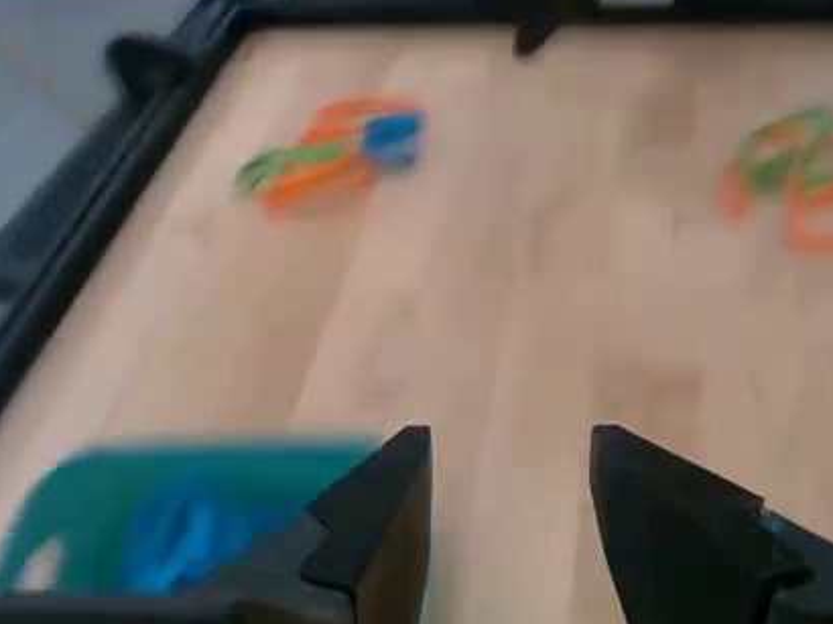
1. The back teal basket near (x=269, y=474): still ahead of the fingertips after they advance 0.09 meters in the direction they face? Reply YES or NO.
YES.
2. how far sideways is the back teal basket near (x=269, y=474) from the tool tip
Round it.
0.08 meters left, more or less.
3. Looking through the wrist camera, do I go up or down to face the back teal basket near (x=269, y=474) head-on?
I'd say down.
